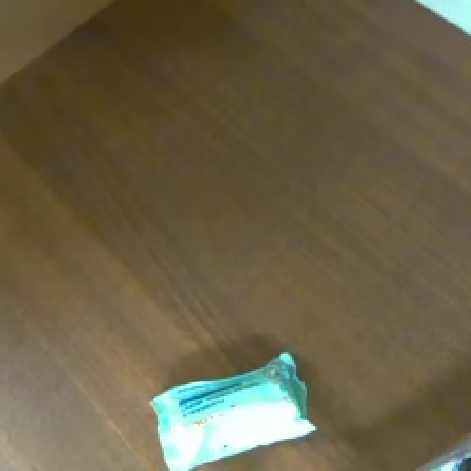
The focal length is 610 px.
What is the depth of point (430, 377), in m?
0.49
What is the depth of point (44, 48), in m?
0.66
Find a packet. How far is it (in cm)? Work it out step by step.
Location: (227, 417)
Opposite edges: (161, 437), (306, 390)
Size in pixels = √((306 - 161)² + (437 - 390)²) = 152 px
Physical size ≈ 11.4 cm
Depth = focal length · physical size / size in pixels = 610 · 11.4 / 152 = 45.8 cm
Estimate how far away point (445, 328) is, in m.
0.50
